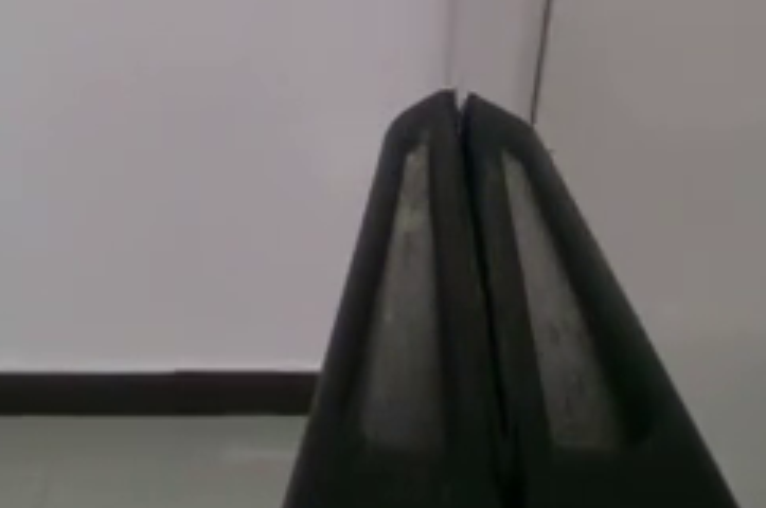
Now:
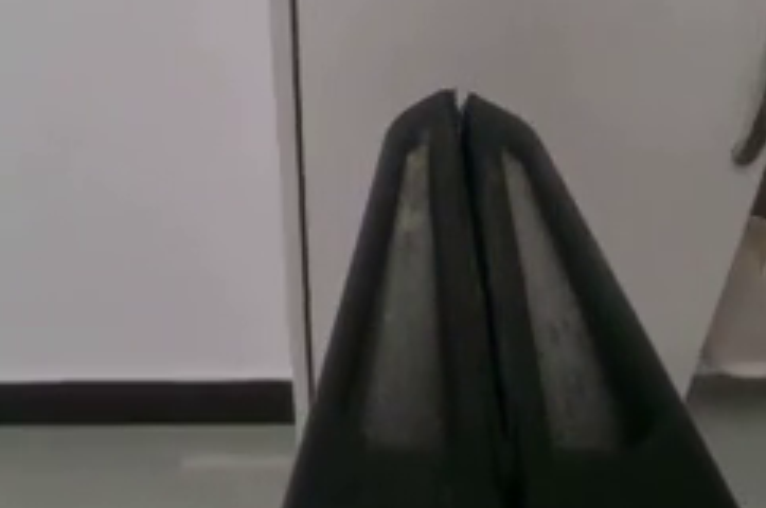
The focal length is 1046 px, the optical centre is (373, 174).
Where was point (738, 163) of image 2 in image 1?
out of view
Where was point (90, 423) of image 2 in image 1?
[204, 413]
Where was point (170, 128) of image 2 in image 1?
[312, 120]
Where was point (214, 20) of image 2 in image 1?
[367, 12]
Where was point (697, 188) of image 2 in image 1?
out of view
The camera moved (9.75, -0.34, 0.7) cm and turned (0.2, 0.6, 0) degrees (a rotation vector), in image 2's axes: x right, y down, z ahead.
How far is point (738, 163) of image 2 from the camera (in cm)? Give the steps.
Same point in image 1: out of view, so can't triangulate
Estimated depth ≈ 48.4 cm
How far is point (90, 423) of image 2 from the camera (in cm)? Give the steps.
Same point in image 1: (204, 413)
Lens distortion: small
With the camera's turn undone = (204, 413) rotated by (-0.2, -0.6, 0) degrees = (193, 417)
Disparity in x = 193 - 90 = 103 px
Pixels from centre = 193 - 373 = -180 px
Depth = (focal length * move right - pixels from centre * move ahead) / disparity = (1046 * 9.75 - (-180) * 0.7) / 103 = (10198.5 - (-126)) / 103 = 10324.5 / 103 = 100.2 cm
